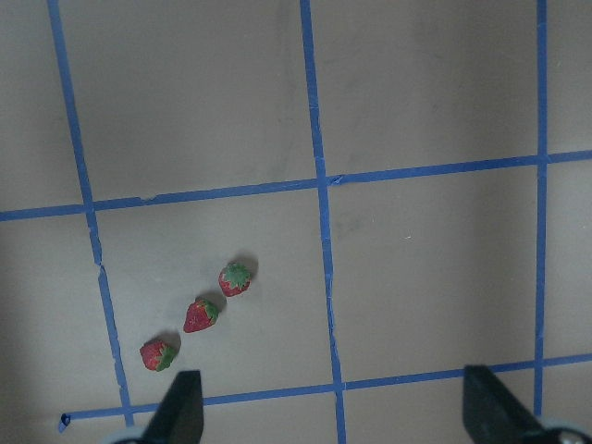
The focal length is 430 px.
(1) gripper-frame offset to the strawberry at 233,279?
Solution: The gripper should go 8.1 cm to the left, 3.0 cm down and 28.3 cm forward.
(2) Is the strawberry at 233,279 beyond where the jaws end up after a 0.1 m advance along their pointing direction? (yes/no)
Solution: Yes.
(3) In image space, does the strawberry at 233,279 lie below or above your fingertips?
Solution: In the picture, the strawberry at 233,279 is above the fingertips.
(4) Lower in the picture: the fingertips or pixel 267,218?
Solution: In the picture, the fingertips appear lower than pixel 267,218.
